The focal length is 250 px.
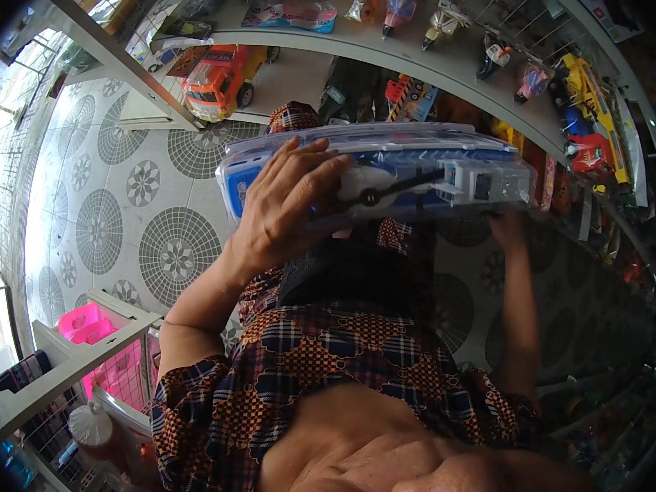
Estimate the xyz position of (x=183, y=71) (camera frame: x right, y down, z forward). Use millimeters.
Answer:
(-352, -429, 431)

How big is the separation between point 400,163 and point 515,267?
0.270 meters

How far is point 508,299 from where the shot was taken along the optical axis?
34.1 cm

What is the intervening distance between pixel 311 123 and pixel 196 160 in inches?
23.88

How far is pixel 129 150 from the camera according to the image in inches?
29.50

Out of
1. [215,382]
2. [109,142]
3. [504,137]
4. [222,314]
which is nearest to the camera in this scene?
[215,382]

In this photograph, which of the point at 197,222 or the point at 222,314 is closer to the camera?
the point at 222,314

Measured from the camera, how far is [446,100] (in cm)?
64.8

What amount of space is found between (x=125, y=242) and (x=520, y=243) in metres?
1.202

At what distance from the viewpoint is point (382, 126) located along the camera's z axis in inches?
12.78

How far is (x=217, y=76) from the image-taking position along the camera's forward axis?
47.5cm

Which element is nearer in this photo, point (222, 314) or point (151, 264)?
point (222, 314)

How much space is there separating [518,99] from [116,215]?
134.9 centimetres

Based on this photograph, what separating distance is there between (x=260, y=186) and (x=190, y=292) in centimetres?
17.8

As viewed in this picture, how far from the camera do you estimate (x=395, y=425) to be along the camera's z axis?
0.159m

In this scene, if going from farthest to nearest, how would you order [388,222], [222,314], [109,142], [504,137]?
[109,142] > [504,137] > [388,222] > [222,314]

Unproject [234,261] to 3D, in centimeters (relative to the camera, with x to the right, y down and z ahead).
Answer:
(-9.7, 1.5, 24.9)

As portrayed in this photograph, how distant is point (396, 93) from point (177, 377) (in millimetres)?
678

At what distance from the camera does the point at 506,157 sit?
0.257m

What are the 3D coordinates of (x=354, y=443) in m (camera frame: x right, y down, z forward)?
(0.020, 0.146, 0.144)

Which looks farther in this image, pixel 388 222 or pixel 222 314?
pixel 388 222

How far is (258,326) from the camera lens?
25.2 centimetres

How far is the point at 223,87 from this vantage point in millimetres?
512
